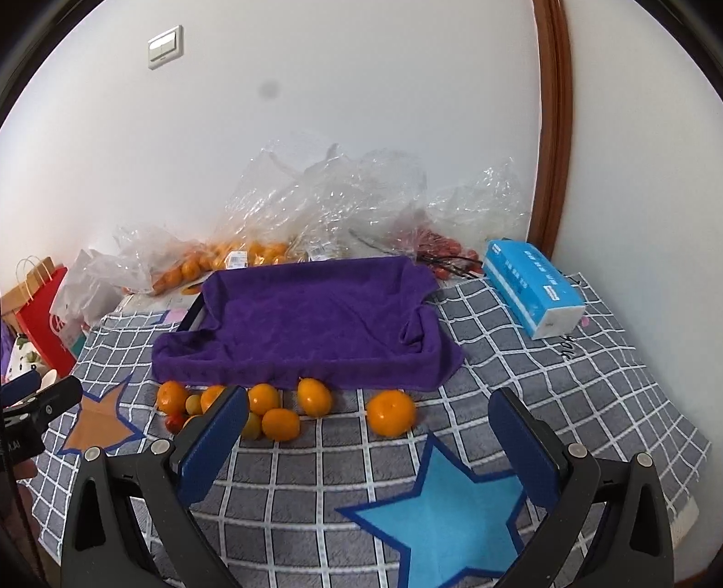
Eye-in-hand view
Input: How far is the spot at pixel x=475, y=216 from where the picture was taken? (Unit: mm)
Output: 469 millimetres
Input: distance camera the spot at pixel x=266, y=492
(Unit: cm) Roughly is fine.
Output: 18 centimetres
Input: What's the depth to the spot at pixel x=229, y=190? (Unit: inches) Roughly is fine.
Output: 20 inches
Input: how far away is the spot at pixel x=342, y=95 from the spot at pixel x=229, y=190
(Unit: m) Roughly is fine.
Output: 0.29 metres
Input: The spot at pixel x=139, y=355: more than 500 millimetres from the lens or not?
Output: nope
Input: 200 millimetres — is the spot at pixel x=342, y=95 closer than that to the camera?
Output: nope
